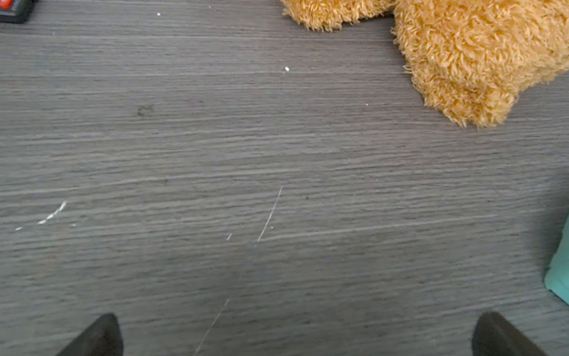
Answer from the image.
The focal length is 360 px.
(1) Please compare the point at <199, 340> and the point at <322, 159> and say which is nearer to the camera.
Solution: point at <199, 340>
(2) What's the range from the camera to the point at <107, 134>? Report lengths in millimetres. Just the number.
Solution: 186
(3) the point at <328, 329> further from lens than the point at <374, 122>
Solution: no
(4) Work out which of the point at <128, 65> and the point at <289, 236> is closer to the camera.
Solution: point at <289, 236>
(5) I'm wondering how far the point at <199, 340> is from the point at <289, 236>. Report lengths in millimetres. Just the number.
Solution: 52
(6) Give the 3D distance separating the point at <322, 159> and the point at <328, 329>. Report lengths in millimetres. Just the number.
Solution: 76
